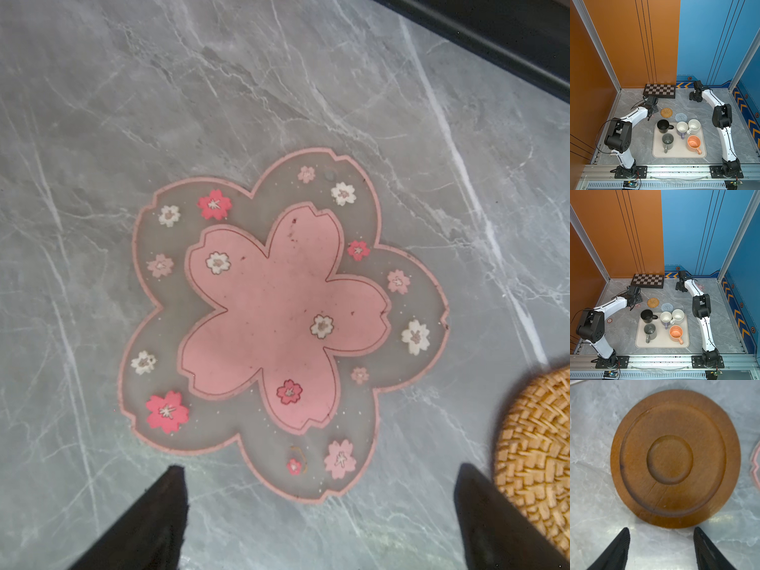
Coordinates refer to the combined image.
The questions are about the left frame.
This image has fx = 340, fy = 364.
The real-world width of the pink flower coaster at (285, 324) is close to 14.8cm.
